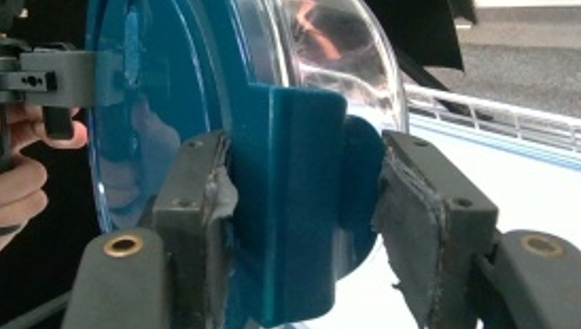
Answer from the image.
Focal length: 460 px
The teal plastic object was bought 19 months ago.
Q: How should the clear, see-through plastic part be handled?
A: Hold it gently without squeezing hard, so the plastic doesn't crack or get scratched.
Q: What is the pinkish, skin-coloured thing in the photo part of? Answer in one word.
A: Hand
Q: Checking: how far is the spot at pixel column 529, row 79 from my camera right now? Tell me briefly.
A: Estimated at 164.0cm.
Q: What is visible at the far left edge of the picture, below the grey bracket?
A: A person's fingers
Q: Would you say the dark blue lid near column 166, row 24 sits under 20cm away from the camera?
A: yes
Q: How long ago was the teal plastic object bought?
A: 19 months ago
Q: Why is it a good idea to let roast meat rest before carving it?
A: Resting lets the juices settle back through the meat, so less runs out when it is cut.
